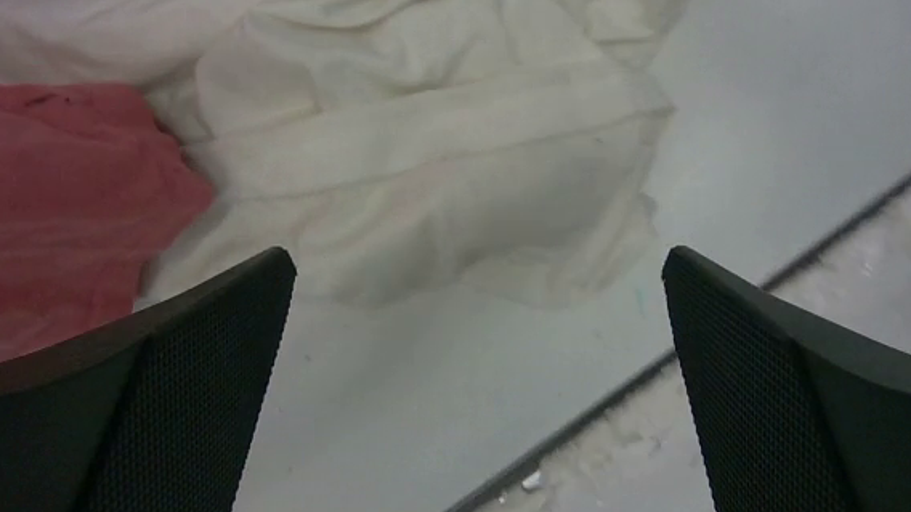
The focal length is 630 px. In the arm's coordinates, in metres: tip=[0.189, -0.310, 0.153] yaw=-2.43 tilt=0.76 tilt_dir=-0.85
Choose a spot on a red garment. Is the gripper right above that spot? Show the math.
Red garment: pixel (89, 190)
Spot straight below the gripper: (483, 222)
Offset right in the image ≈ -0.133 m
Offset up in the image ≈ 0.019 m
Image right, in the arm's axes = (cos(yaw), sin(yaw)) = (cos(-2.43), sin(-2.43)) = (-0.757, -0.653)
Image up, in the arm's axes = (-sin(yaw), cos(yaw)) = (0.653, -0.757)
Move = offset right × image right + offset up × image up = -0.133 × (-0.757, -0.653) + 0.019 × (0.653, -0.757) = (0.113, 0.072) m
Target = tip + move = (0.189, -0.310) + (0.113, 0.072) = (0.302, -0.238) m
Length of the move = √(0.113² + 0.072²) = 0.134 m
Lined up (within 0.02 m)? 0.134 ≥ 0.02, so no
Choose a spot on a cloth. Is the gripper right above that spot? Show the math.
Cloth: pixel (392, 13)
Spot straight below the gripper: (483, 222)
Offset right in the image ≈ -0.037 m
Offset up in the image ≈ 0.087 m
Image right, in the arm's axes = (cos(yaw), sin(yaw)) = (cos(-2.43), sin(-2.43)) = (-0.757, -0.653)
Image up, in the arm's axes = (-sin(yaw), cos(yaw)) = (0.653, -0.757)
Move = offset right × image right + offset up × image up = -0.037 × (-0.757, -0.653) + 0.087 × (0.653, -0.757) = (0.085, -0.042) m
Target = tip + move = (0.189, -0.310) + (0.085, -0.042) = (0.274, -0.352) m
Length of the move = √(0.085² + (-0.042)²) = 0.095 m
Lined up (within 0.02 m)? 0.095 ≥ 0.02, so no
